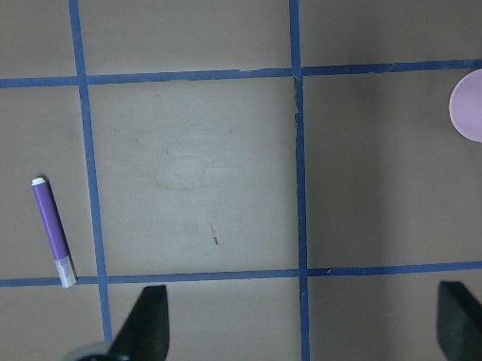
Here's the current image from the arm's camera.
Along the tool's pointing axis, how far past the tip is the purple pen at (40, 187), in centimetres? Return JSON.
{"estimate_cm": 34}
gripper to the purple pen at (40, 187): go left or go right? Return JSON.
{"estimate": "left"}
